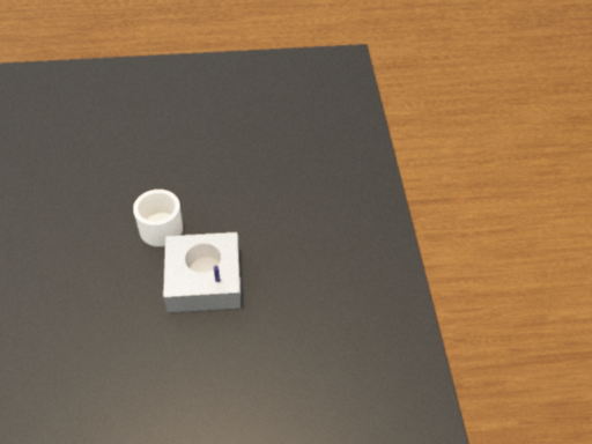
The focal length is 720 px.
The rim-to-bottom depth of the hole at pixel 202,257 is 0.029 metres.
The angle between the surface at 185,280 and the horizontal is 0°.
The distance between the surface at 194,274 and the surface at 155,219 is 0.130 metres.
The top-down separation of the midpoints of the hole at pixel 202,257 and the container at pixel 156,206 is 0.095 metres.
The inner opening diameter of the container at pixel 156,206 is 0.048 metres.
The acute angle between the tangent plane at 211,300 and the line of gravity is 1°.
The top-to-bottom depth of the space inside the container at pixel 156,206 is 0.042 metres.
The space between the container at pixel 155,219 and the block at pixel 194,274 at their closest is 0.014 metres.
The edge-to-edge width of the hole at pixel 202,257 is 0.044 metres.
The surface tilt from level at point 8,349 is 0°.
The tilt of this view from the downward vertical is 39°.
